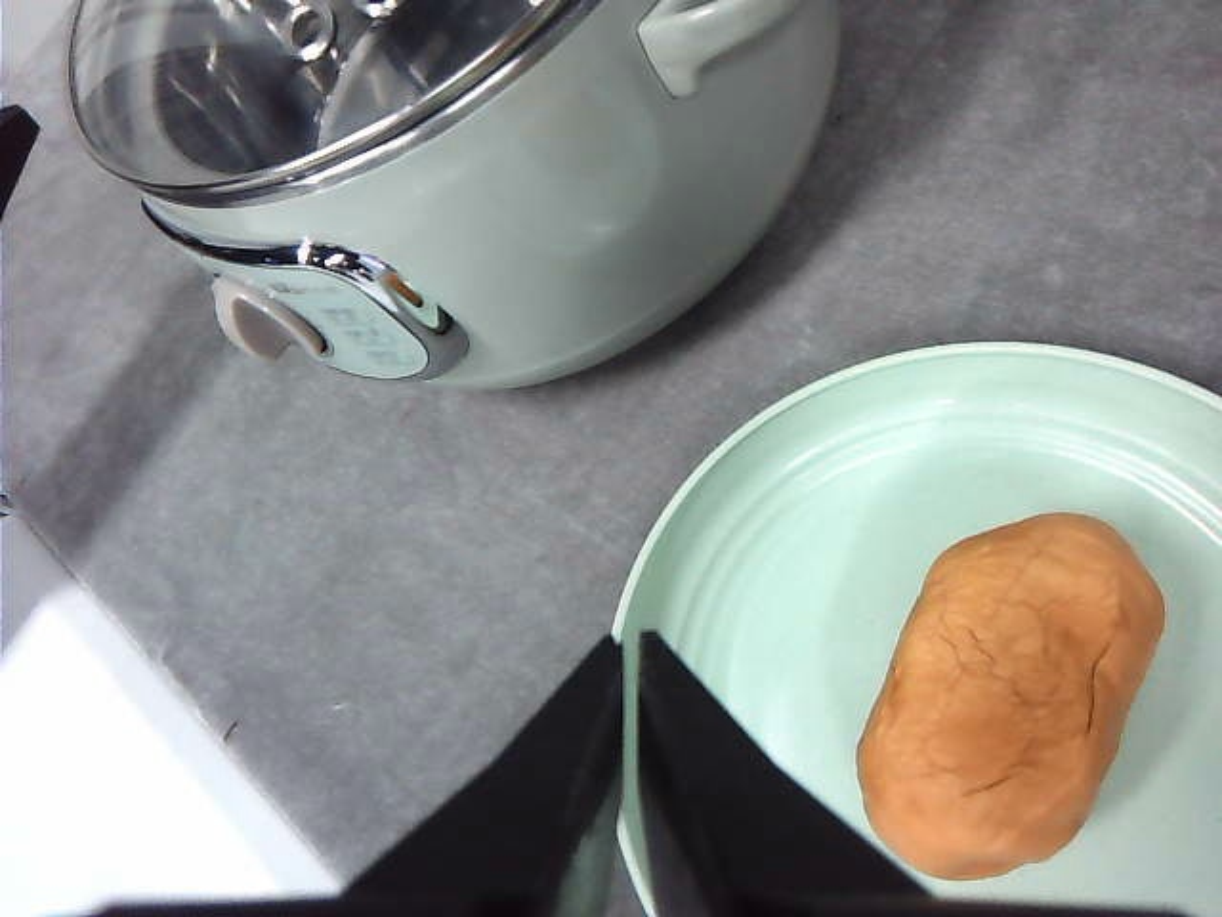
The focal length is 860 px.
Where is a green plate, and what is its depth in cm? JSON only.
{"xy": [783, 564], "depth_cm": 27.0}
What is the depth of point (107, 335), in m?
0.472
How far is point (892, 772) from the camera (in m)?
0.192
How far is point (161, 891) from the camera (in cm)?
32.3
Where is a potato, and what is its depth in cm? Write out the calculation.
Pixel: (990, 740)
Endpoints: (938, 875), (1076, 517)
Apparent span = sqrt((1076 - 938)^2 + (875 - 517)^2) = 384 px
Actual span: about 8.7 cm
Distance = focal length * actual span / apparent span = 860 * 8.7 / 384 = 19.5 cm
